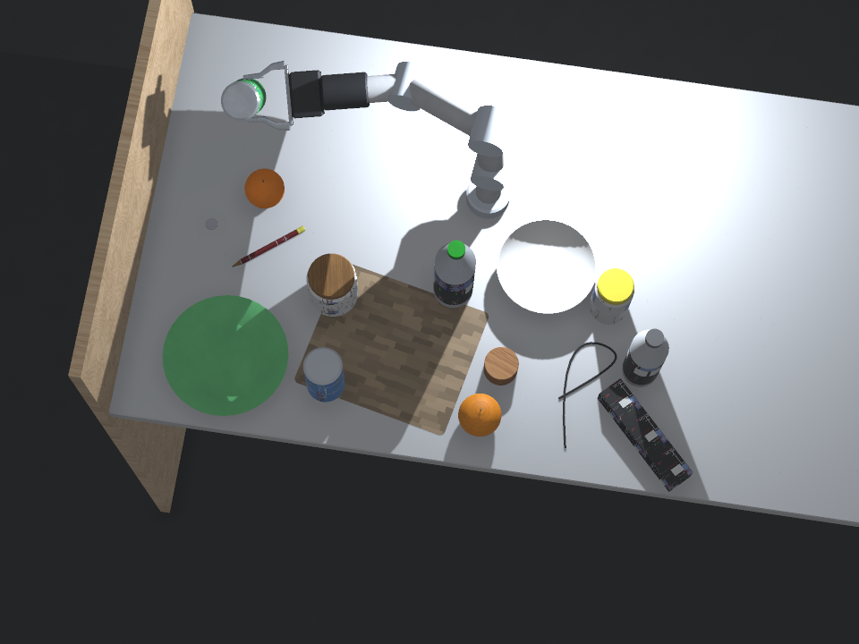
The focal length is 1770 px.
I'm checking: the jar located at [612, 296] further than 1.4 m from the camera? Yes
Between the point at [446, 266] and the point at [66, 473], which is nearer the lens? The point at [446, 266] is nearer.
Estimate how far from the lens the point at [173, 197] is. Roughly 3.19 m from the viewpoint.
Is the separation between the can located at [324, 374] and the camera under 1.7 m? No
